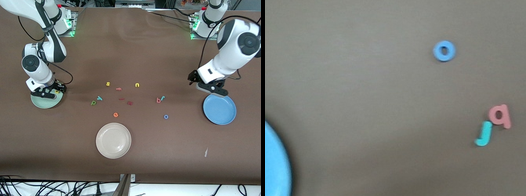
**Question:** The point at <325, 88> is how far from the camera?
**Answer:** About 38.4cm

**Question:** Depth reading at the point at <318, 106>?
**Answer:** About 38.3cm

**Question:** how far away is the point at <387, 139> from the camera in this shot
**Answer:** About 38.8cm

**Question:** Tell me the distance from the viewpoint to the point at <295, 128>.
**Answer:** About 38.2cm

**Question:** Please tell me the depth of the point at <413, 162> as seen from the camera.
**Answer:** About 39.0cm

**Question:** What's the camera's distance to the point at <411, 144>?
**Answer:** About 38.9cm

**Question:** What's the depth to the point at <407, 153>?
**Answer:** About 38.9cm

